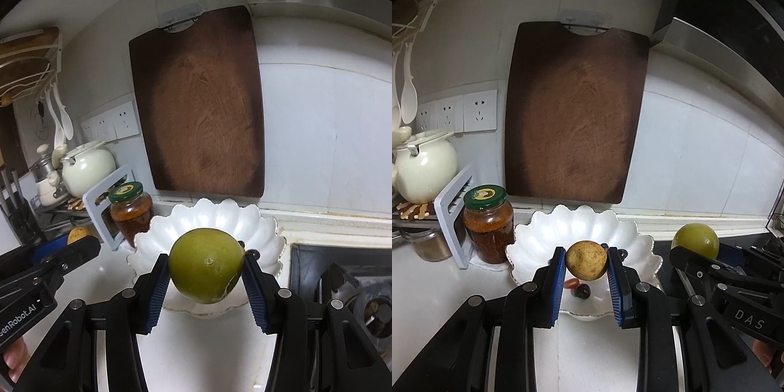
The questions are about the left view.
What would you say the width of the large green citrus fruit near (206, 265) is?
Answer:
Approximately 4.4 centimetres
Please report the distance between the lens and the large green citrus fruit near (206, 265).
Answer:
Approximately 9.6 centimetres
